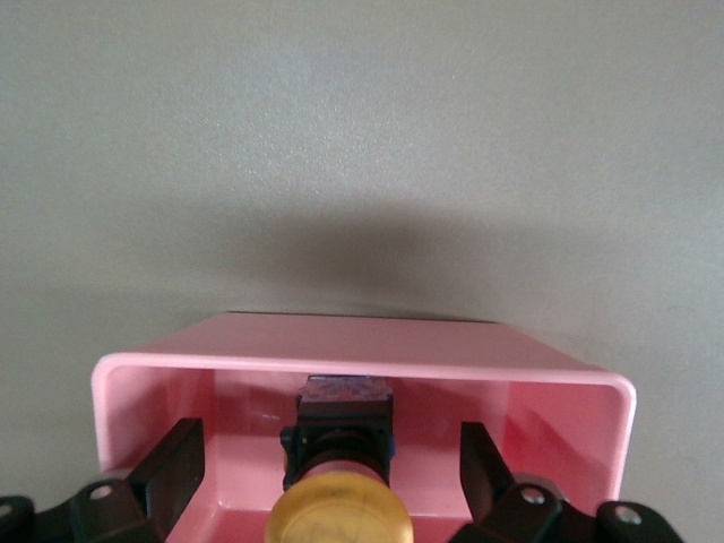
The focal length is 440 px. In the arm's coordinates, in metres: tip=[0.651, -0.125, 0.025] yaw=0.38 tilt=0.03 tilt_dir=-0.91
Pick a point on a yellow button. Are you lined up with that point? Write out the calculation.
Yellow button: at (337, 506)
Where the gripper would land: (339, 398)
Error right in the picture ≈ 0.003 m
Error up in the picture ≈ 0.011 m (measured in the arm's xy plane; from this camera angle, the point appears below the landing spot)
Picture right, in the arm's axes = (cos(yaw), sin(yaw)) = (cos(0.38), sin(0.38)) = (0.929, 0.371)
Picture up, in the arm's axes = (-sin(yaw), cos(yaw)) = (-0.371, 0.929)
Move = error right × picture right + error up × picture up = 0.003 × (0.929, 0.371) + 0.011 × (-0.371, 0.929) = (-0.001, 0.011) m
Target = tip + move = (0.651, -0.125) + (-0.001, 0.011) = (0.650, -0.114) m
Length of the move = √((-0.001)² + 0.011²) = 0.011 m
Lined up (within 0.02 m)? 0.011 < 0.02, so yes
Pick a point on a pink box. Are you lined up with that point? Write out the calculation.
Pink box: at (557, 413)
Where the gripper would land: (339, 398)
Error right in the picture ≈ 0.080 m
Error up in the picture ≈ 0.009 m (measured in the arm's xy plane; from this camera angle, the point appears below the landing spot)
Picture right, in the arm's axes = (cos(yaw), sin(yaw)) = (cos(0.38), sin(0.38)) = (0.929, 0.371)
Picture up, in the arm's axes = (-sin(yaw), cos(yaw)) = (-0.371, 0.929)
Move = error right × picture right + error up × picture up = 0.080 × (0.929, 0.371) + 0.009 × (-0.371, 0.929) = (0.071, 0.038) m
Target = tip + move = (0.651, -0.125) + (0.071, 0.038) = (0.722, -0.087) m
Length of the move = √(0.071² + 0.038²) = 0.081 m
Lined up (within 0.02 m)? 0.081 ≥ 0.02, so no
